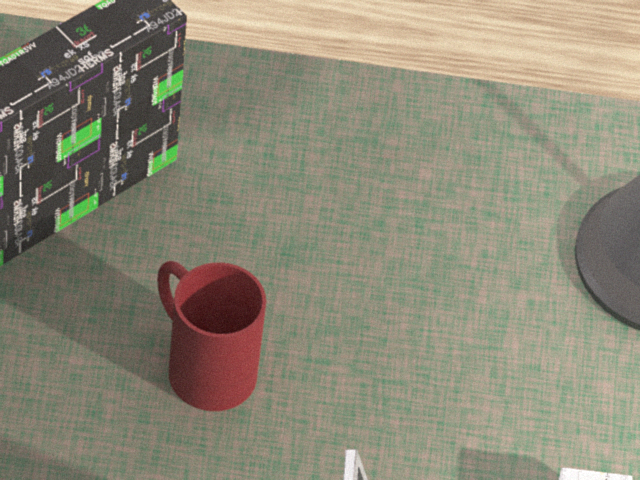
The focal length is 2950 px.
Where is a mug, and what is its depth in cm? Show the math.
Pixel: (206, 312)
Edges: (211, 263), (211, 411)
Apparent span = 411 - 263 = 148 px
Physical span ≈ 12.1 cm
Depth = focal length * physical span / apparent span = 2950 * 12.1 / 148 = 241.2 cm
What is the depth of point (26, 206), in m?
2.33
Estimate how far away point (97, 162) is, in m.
2.36
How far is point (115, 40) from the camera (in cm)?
228.0
